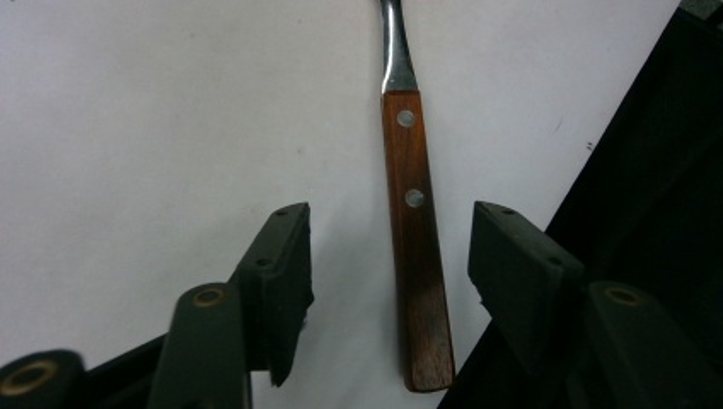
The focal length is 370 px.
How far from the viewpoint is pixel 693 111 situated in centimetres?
20.5

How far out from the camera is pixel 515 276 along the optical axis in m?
0.080

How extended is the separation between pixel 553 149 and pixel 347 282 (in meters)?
0.090

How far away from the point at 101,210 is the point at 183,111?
4.3cm

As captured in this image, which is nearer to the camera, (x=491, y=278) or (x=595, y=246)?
(x=491, y=278)

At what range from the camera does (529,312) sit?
75 millimetres

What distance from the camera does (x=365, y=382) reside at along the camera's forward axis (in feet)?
0.407

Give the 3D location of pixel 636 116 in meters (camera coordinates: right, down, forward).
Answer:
(0.153, -0.049, 0.203)

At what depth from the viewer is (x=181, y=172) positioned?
0.412 ft

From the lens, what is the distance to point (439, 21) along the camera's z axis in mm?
138

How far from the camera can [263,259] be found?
72mm

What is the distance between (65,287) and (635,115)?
273 mm

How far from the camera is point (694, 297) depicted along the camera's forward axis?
6.43 inches

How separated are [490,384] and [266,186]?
0.464 feet

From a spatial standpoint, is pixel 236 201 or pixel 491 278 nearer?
pixel 491 278

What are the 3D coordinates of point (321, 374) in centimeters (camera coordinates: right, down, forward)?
(-1.3, 5.6, 12.3)

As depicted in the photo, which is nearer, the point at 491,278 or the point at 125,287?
the point at 491,278
